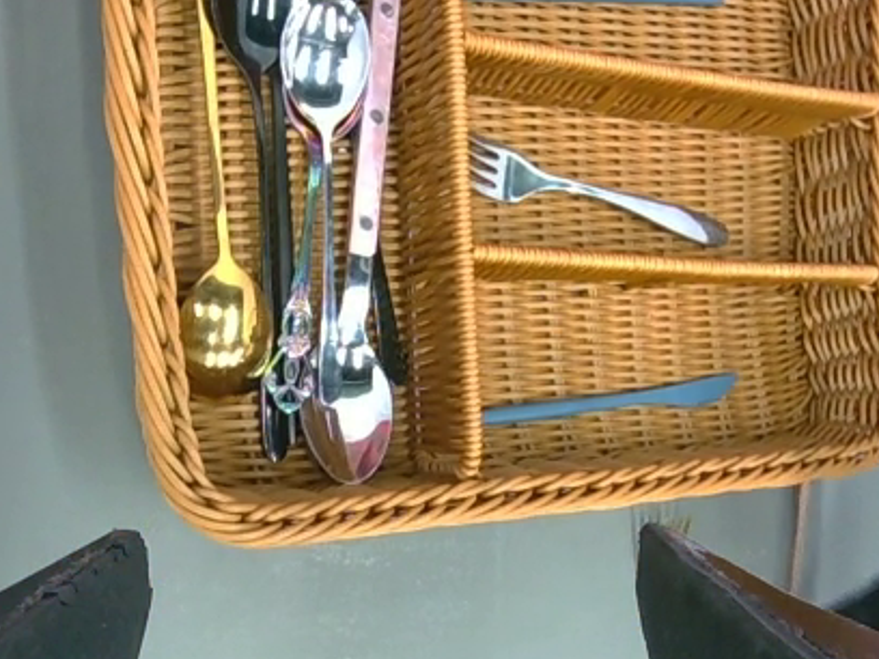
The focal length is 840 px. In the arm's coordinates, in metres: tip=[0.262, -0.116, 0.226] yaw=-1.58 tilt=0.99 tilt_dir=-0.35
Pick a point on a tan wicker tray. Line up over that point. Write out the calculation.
Tan wicker tray: pixel (748, 113)
Going straight down, the gripper lands at: (192, 509)
Offset right in the image ≈ 0.285 m
Offset up in the image ≈ 0.195 m
Image right, in the arm's axes = (cos(yaw), sin(yaw)) = (cos(-1.58), sin(-1.58)) = (-0.009, -1.000)
Image up, in the arm's axes = (-sin(yaw), cos(yaw)) = (1.000, -0.009)
Move = offset right × image right + offset up × image up = 0.285 × (-0.009, -1.000) + 0.195 × (1.000, -0.009) = (0.192, -0.287) m
Goal = tip + move = (0.262, -0.116) + (0.192, -0.287) = (0.454, -0.403) m
Length of the move = √(0.192² + (-0.287)²) = 0.345 m
Lined up to begin with (within 0.02 m)? 0.345 ≥ 0.02, so no
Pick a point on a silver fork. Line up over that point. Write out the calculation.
Silver fork: pixel (505, 177)
Going straight down, the gripper lands at: (192, 509)
Offset right in the image ≈ 0.153 m
Offset up in the image ≈ 0.148 m
Image right, in the arm's axes = (cos(yaw), sin(yaw)) = (cos(-1.58), sin(-1.58)) = (-0.009, -1.000)
Image up, in the arm's axes = (-sin(yaw), cos(yaw)) = (1.000, -0.009)
Move = offset right × image right + offset up × image up = 0.153 × (-0.009, -1.000) + 0.148 × (1.000, -0.009) = (0.147, -0.154) m
Goal = tip + move = (0.262, -0.116) + (0.147, -0.154) = (0.409, -0.270) m
Length of the move = √(0.147² + (-0.154)²) = 0.213 m
Lined up to begin with (within 0.02 m)? 0.213 ≥ 0.02, so no
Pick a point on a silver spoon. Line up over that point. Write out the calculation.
Silver spoon: pixel (326, 50)
Going straight down, the gripper lands at: (192, 509)
Offset right in the image ≈ 0.055 m
Offset up in the image ≈ 0.178 m
Image right, in the arm's axes = (cos(yaw), sin(yaw)) = (cos(-1.58), sin(-1.58)) = (-0.009, -1.000)
Image up, in the arm's axes = (-sin(yaw), cos(yaw)) = (1.000, -0.009)
Move = offset right × image right + offset up × image up = 0.055 × (-0.009, -1.000) + 0.178 × (1.000, -0.009) = (0.178, -0.057) m
Goal = tip + move = (0.262, -0.116) + (0.178, -0.057) = (0.440, -0.173) m
Length of the move = √(0.178² + (-0.057)²) = 0.187 m
Lined up to begin with (within 0.02 m)? 0.187 ≥ 0.02, so no
